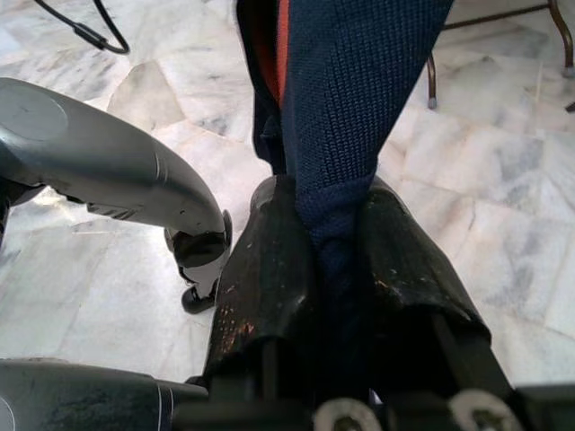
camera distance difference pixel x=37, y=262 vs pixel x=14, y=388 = 747 millimeters.
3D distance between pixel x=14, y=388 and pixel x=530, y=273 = 972 millimeters.
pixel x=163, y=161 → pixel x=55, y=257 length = 796 millimeters.
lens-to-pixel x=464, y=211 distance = 933 millimeters.
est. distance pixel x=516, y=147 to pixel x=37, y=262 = 1349 millimeters.
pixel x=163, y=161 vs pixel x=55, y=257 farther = Pixel x=55, y=257.
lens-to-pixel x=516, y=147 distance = 1016 millimeters.
